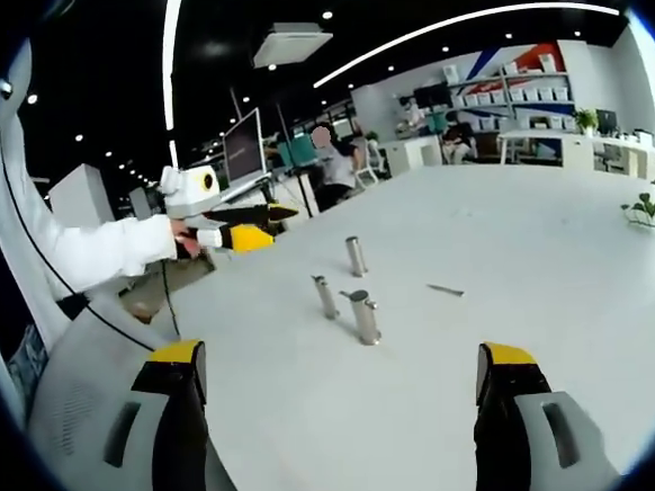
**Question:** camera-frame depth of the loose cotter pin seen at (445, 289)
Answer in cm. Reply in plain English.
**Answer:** From the viewpoint of this photo, the loose cotter pin seen at (445, 289) is 28.5 cm away.

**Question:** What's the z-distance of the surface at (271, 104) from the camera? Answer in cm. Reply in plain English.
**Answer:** The surface at (271, 104) appears at a camera distance of 184.5 cm.

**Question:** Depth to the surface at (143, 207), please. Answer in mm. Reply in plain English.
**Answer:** In this image, the depth of the surface at (143, 207) is roughly 3794 mm.

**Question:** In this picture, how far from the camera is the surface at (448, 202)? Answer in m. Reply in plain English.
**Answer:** Along the camera's viewing axis, the surface at (448, 202) is 0.564 m out.

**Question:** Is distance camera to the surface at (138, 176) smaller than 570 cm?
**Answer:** yes

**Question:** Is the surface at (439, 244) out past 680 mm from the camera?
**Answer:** no

